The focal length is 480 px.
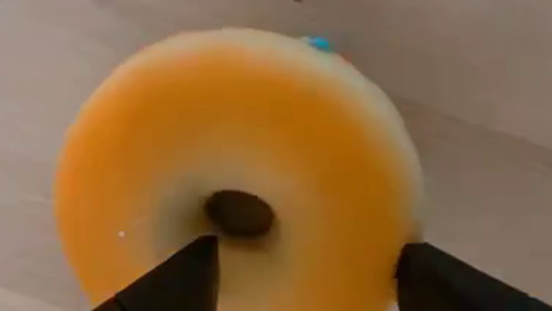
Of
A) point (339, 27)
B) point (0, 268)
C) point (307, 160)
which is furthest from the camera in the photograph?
point (0, 268)

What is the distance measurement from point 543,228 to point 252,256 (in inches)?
3.09

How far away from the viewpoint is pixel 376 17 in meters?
0.11

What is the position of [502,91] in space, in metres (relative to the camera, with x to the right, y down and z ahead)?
(0.054, -0.015, 0.116)

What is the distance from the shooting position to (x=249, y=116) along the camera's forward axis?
3.65 inches

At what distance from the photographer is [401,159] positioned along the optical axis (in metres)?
0.09

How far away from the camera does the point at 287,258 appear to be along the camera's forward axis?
0.10 metres

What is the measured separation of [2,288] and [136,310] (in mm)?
108

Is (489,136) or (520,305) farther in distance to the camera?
(489,136)

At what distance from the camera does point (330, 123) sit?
0.09 meters

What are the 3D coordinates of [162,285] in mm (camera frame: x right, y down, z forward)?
(-19, 21, 78)

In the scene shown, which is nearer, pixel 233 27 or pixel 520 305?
pixel 520 305

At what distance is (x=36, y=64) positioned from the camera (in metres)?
0.12

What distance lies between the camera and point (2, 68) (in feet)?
0.41

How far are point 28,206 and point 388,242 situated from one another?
10.4cm

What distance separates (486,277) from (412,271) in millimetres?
15

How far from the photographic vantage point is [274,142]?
0.09 m
